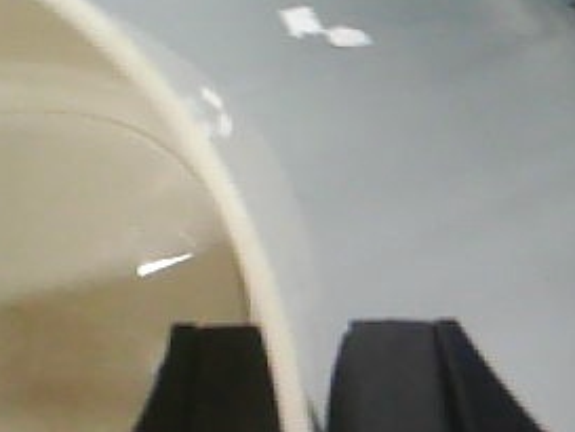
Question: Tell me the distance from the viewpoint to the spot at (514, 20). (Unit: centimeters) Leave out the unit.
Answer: 159.9

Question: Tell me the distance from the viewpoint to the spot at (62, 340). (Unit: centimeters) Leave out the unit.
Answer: 19.0

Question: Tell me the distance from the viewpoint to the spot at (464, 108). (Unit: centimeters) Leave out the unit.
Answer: 148.2

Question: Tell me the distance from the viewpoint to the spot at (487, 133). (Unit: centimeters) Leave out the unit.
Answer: 145.3

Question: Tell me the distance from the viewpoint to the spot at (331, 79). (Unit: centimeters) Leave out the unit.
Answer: 152.7

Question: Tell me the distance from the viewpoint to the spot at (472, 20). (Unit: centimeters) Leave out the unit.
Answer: 160.2

